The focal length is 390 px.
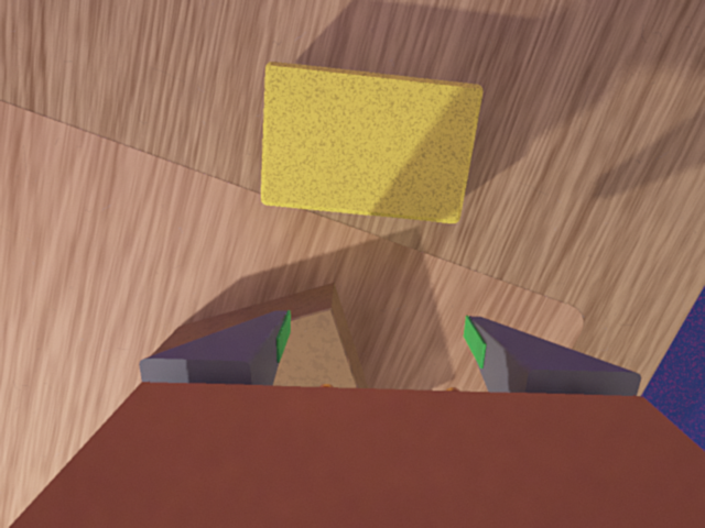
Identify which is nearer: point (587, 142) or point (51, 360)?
point (587, 142)

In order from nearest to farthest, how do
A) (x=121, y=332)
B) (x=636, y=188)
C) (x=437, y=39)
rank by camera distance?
(x=437, y=39)
(x=636, y=188)
(x=121, y=332)

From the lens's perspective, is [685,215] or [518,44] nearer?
[518,44]

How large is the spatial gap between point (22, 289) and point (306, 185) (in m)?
0.183

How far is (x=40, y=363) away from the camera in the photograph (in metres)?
0.240

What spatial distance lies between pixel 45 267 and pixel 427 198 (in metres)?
0.215

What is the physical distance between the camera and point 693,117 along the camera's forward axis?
0.204 metres

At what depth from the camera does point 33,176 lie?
20.9 cm

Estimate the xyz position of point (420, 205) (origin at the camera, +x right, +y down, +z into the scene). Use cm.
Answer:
(3.1, -2.7, 18.1)

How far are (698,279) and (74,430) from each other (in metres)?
0.395

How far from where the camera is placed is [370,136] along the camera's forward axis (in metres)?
0.173

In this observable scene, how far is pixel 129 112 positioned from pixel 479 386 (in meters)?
0.252

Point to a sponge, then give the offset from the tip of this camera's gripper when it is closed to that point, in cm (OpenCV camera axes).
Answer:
(367, 142), offset (-0.4, -8.0, 0.3)

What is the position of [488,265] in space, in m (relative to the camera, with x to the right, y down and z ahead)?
(0.078, 0.001, 0.225)

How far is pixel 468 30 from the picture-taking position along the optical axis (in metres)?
0.191

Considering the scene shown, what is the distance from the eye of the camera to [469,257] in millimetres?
224

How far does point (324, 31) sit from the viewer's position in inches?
7.52

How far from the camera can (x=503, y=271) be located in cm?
22.6
